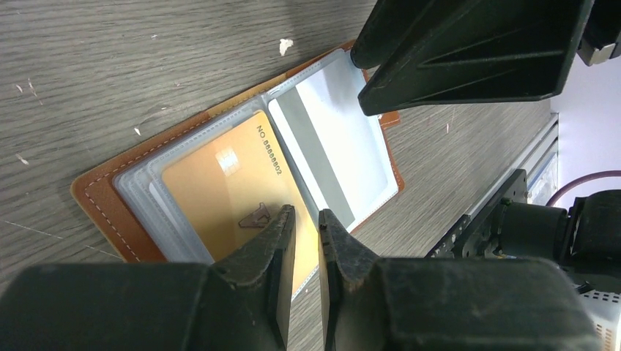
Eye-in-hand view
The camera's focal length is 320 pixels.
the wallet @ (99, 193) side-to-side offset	left 68 millimeters
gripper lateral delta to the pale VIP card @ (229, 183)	left 30 millimeters
